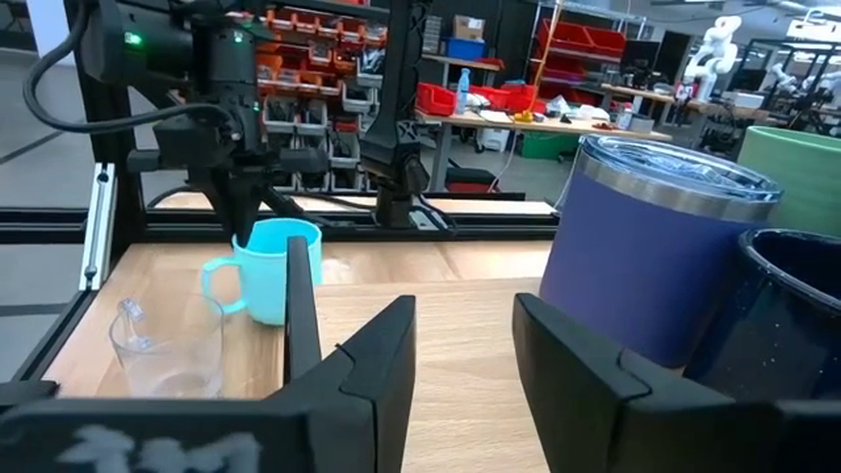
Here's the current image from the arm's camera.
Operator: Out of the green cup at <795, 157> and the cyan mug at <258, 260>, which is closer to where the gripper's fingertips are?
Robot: The green cup.
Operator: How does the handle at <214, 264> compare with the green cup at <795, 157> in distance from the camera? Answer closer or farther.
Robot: Farther.
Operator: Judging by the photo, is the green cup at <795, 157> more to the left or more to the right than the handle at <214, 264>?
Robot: Right.
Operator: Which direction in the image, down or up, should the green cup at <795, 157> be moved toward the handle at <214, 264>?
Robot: Down.
